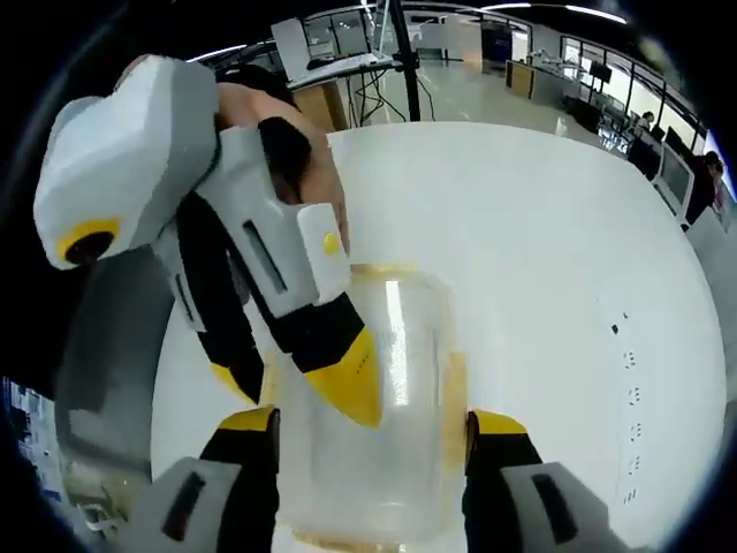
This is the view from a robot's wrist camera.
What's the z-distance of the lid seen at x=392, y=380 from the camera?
193 millimetres
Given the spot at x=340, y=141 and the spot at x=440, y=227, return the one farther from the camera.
The spot at x=340, y=141
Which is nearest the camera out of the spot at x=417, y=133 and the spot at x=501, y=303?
The spot at x=501, y=303
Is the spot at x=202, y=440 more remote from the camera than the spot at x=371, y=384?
Yes
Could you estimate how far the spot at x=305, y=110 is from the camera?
1327 millimetres
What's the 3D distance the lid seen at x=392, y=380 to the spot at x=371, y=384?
103 millimetres
